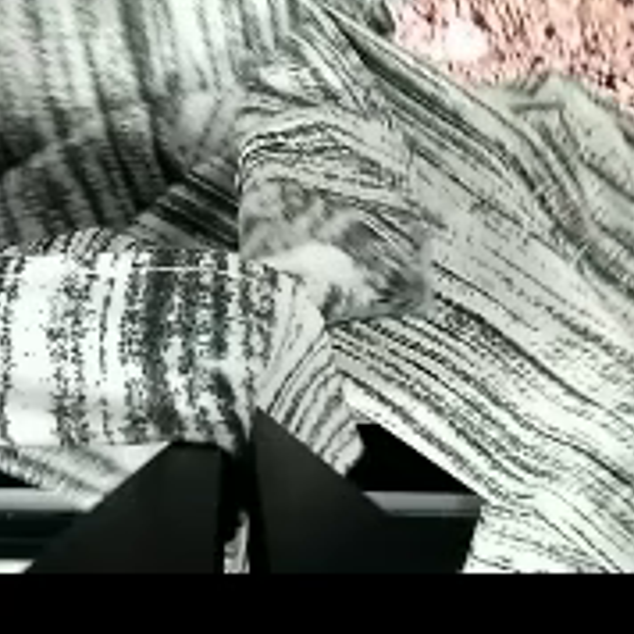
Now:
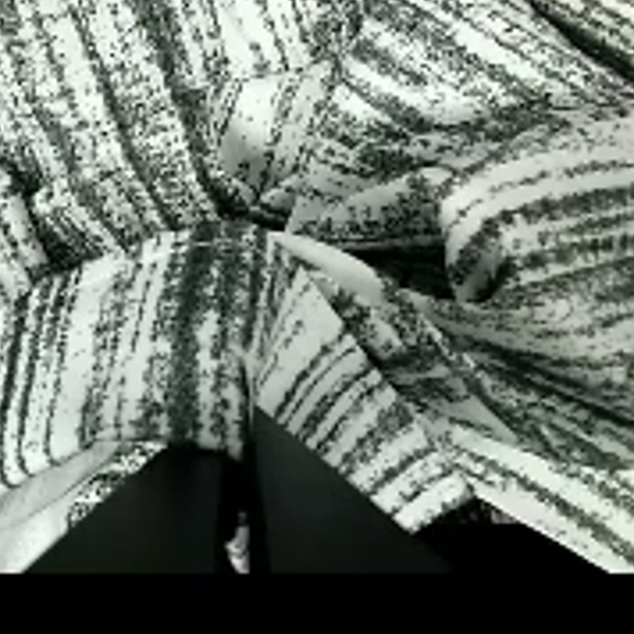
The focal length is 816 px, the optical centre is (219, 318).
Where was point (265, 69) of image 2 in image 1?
[204, 87]
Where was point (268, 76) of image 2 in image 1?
[206, 92]
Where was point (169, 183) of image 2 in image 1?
[134, 154]
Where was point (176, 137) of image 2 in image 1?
[143, 123]
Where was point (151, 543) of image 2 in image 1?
on the gripper
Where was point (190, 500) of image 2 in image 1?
on the gripper
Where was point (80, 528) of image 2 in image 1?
on the gripper
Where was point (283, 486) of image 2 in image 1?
on the gripper
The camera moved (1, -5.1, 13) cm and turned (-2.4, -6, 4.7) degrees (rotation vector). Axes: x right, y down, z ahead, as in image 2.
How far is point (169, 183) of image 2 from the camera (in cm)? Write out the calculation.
Same point in image 1: (134, 154)
Lens distortion: small
With the camera's turn undone = (134, 154) rotated by (2.4, 6, -4.7) degrees = (205, 123)
Parallax in y = 123 - 183 = -60 px
Pixels from centre = 123 - 318 = -195 px
Depth = (focal length × move down - pixels from centre × move ahead) / parallax = (816 × (-5.1) - (-195) × 13) / (-60) = (-4161.6 - (-2535)) / (-60) = -1626.6 / (-60) = 27.1 cm
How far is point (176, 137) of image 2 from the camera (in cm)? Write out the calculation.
Same point in image 1: (143, 123)
Lens distortion: small
With the camera's turn undone = (143, 123) rotated by (2.4, 6, -4.7) degrees = (211, 91)
Parallax in y = 91 - 137 = -46 px
Pixels from centre = 91 - 318 = -227 px
Depth = (focal length × move down - pixels from centre × move ahead) / parallax = (816 × (-5.1) - (-227) × 13) / (-46) = (-4161.6 - (-2951)) / (-46) = -1210.6 / (-46) = 26.3 cm
